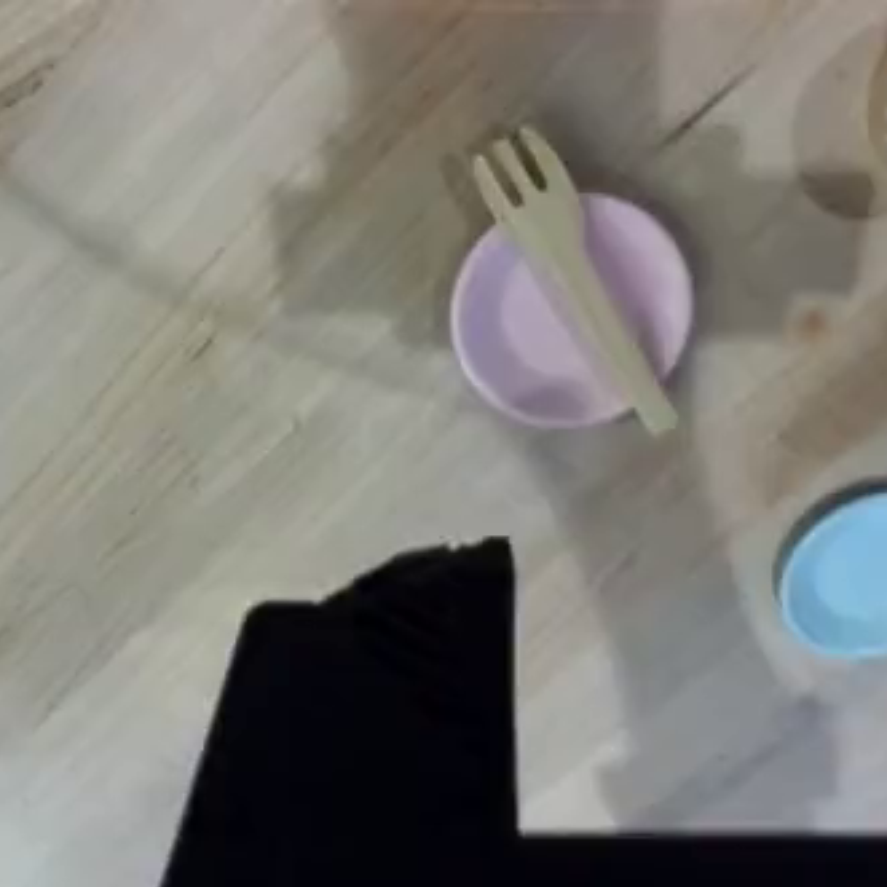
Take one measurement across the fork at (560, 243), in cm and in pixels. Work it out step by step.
True size ≈ 11.2 cm
Opposite edges: (497, 138), (671, 428)
Size in pixels = sqrt((671 - 497)^2 + (428 - 138)^2) = 338 px
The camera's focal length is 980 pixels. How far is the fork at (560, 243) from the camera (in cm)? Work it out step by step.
Distance from the camera = focal length * true size / size in pixels = 980 * 11.2 / 338 = 32.5 cm
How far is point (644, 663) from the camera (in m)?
0.408
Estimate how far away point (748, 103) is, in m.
0.301
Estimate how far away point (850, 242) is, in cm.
32.8
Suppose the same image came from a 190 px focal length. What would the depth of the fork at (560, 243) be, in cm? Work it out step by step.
Distance from the camera = focal length * true size / size in pixels = 190 * 11.2 / 338 = 6.3 cm
